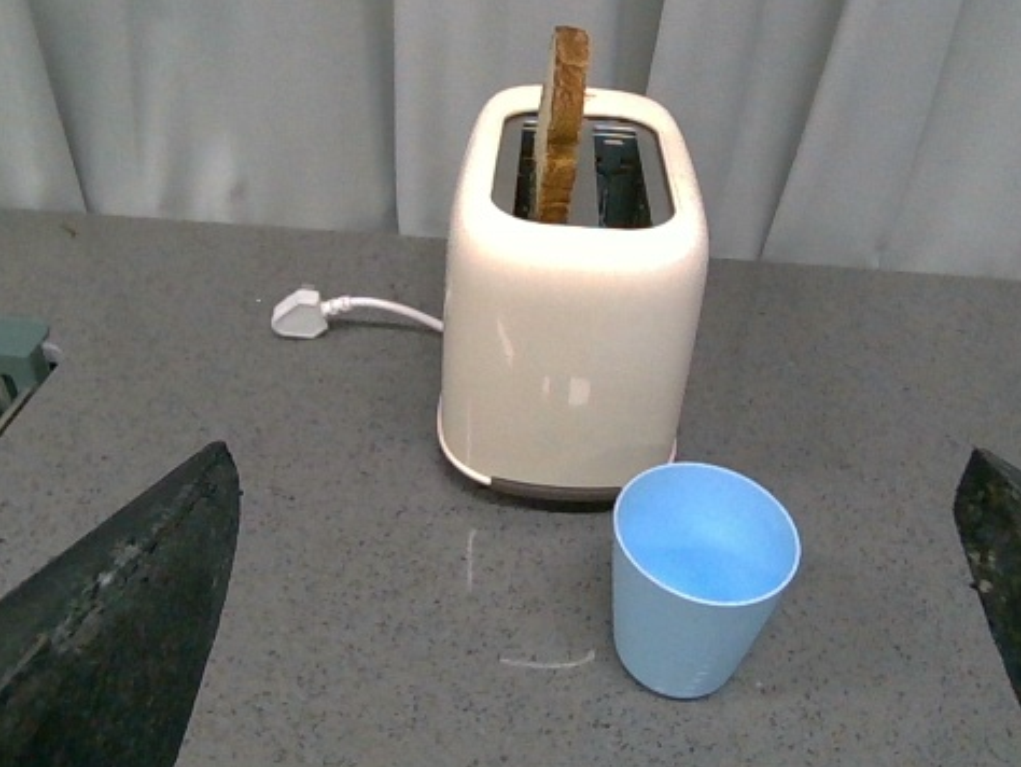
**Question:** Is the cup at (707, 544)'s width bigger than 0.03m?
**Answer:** Yes

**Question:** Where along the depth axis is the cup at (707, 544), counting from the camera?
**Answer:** 41cm

